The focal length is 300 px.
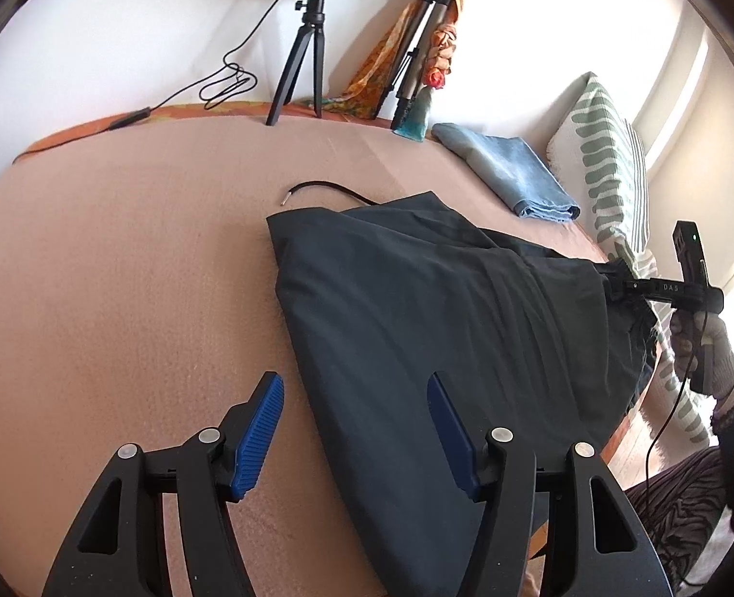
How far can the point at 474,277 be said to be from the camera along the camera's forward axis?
0.254 m

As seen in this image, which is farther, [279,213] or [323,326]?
[279,213]

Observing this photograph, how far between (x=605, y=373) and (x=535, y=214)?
1.019 ft

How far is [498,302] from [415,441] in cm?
14.9

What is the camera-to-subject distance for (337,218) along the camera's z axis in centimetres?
23.5

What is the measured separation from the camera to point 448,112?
60.7 centimetres

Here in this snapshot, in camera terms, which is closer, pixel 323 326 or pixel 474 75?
pixel 323 326

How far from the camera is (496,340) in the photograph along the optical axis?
0.221 meters

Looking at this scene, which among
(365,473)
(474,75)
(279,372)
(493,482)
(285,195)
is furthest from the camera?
(474,75)

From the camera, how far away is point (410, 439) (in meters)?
0.149

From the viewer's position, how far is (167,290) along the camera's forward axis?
16.2 centimetres

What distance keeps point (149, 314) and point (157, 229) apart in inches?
3.23

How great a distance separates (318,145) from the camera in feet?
1.129

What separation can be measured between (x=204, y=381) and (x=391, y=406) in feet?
0.342

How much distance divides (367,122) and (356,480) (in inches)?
20.95

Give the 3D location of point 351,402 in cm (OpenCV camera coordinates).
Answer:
(-0.8, 5.5, 15.2)

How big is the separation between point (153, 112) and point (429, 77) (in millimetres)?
458

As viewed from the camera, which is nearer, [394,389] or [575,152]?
[394,389]

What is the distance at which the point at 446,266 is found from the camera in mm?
247

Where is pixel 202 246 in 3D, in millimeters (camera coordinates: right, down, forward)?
(-121, -39, 194)

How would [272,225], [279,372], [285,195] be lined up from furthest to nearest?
1. [285,195]
2. [272,225]
3. [279,372]

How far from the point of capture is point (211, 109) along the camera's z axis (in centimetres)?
35.1

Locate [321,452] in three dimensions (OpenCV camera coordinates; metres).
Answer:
(-0.023, 0.080, 0.139)
